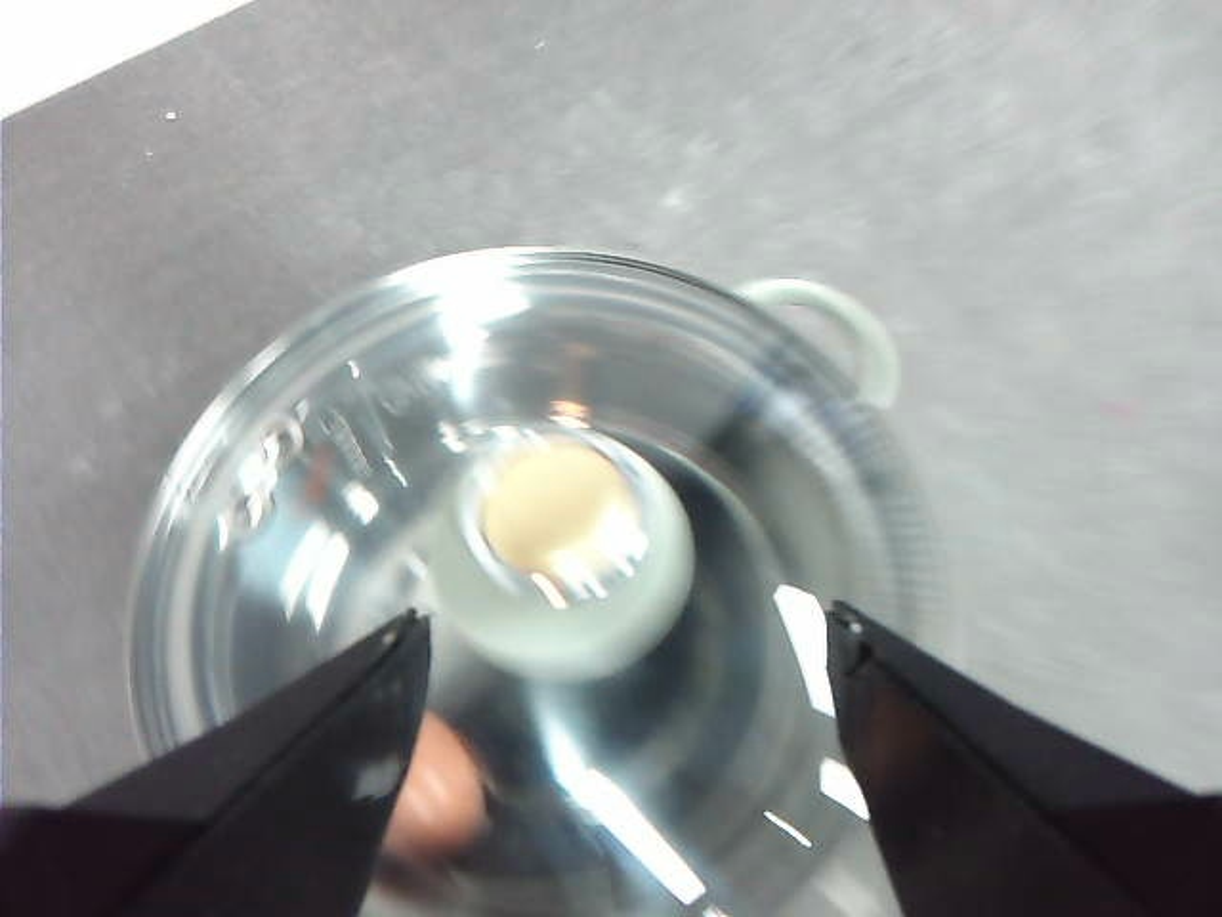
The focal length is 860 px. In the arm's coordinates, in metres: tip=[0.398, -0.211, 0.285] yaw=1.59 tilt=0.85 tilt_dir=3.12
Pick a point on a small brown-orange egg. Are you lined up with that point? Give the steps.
Small brown-orange egg: at (436, 803)
Where the gripper would land if lowered straight down: (606, 819)
Gap right in the picture ≈ -0.060 m
Gap up in the picture ≈ -0.002 m
Picture right, in the arm's axes = (cos(yaw), sin(yaw)) = (cos(1.59), sin(1.59)) = (-0.019, 1.000)
Picture up, in the arm's axes = (-sin(yaw), cos(yaw)) = (-1.000, -0.019)
Move = gap right × picture right + gap up × picture up = -0.060 × (-0.019, 1.000) + (-0.002) × (-1.000, -0.019) = (0.003, -0.060) m
Goal = tip + move = (0.398, -0.211) + (0.003, -0.060) = (0.401, -0.271) m
Distance to move = √(0.003² + (-0.060)²) = 0.060 m
Lined up (within 0.02 m)? 0.060 ≥ 0.02, so no
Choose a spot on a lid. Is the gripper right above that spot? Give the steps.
Lid: at (342, 480)
Where the gripper would land if lowered straight down: (606, 819)
Gap right in the picture ≈ -0.095 m
Gap up in the picture ≈ 0.101 m
Picture right, in the arm's axes = (cos(yaw), sin(yaw)) = (cos(1.59), sin(1.59)) = (-0.019, 1.000)
Picture up, in the arm's axes = (-sin(yaw), cos(yaw)) = (-1.000, -0.019)
Move = gap right × picture right + gap up × picture up = -0.095 × (-0.019, 1.000) + 0.101 × (-1.000, -0.019) = (-0.099, -0.097) m
Goal = tip + move = (0.398, -0.211) + (-0.099, -0.097) = (0.299, -0.308) m
Distance to move = √((-0.099)² + (-0.097)²) = 0.139 m
Lined up (within 0.02 m)? 0.139 ≥ 0.02, so no
